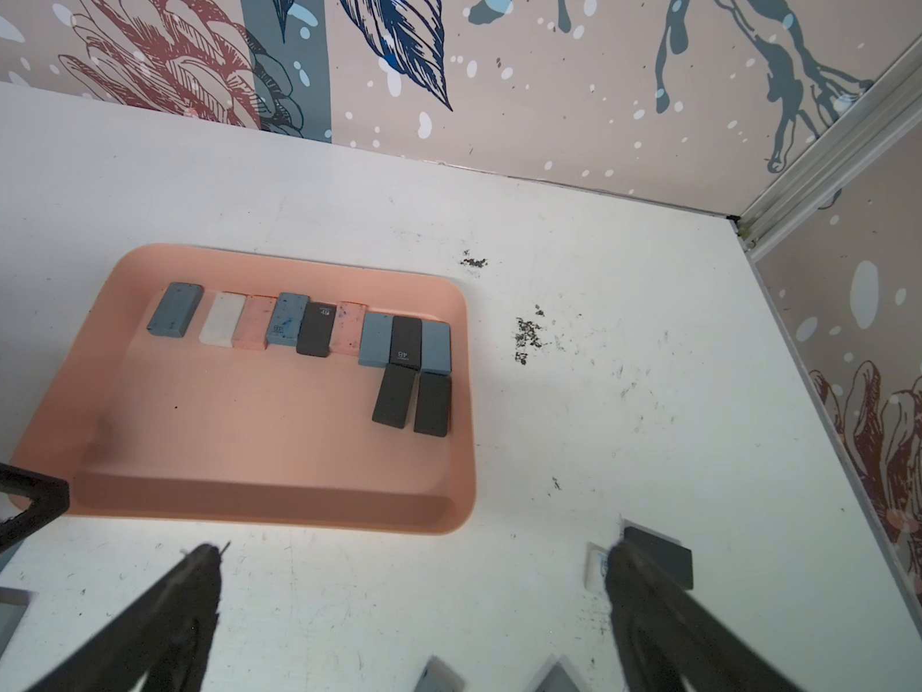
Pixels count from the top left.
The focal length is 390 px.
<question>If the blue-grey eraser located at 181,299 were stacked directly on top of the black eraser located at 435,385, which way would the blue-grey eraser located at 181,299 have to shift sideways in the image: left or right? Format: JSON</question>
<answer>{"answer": "right"}</answer>
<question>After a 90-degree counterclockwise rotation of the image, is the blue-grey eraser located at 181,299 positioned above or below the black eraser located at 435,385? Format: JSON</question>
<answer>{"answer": "below"}</answer>
